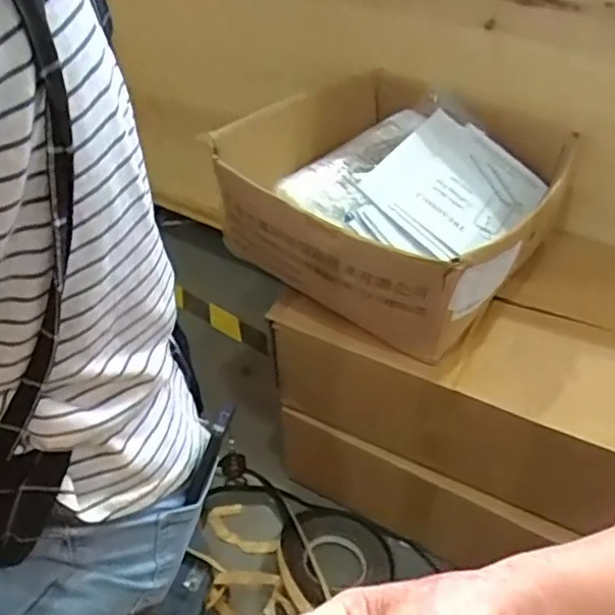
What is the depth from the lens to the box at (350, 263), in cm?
82.1
